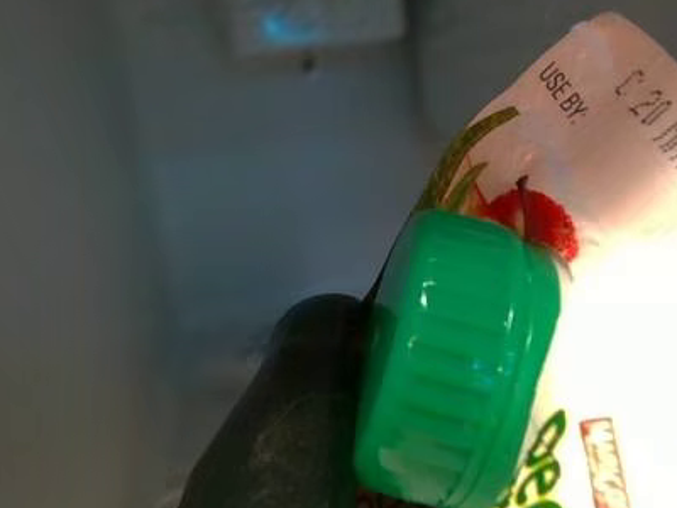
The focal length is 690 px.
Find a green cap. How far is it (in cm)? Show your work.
Position in the image: (466, 303)
Edges: (414, 500), (490, 223)
Size in the image = √((490 - 414)² + (500 - 223)²) = 287 px
Actual size ≈ 2.7 cm
Distance from the camera = focal length × actual size / size in the image = 690 × 2.7 / 287 = 6.5 cm
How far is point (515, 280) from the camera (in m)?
0.06
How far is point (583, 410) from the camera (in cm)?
6.3
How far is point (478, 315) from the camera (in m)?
0.06
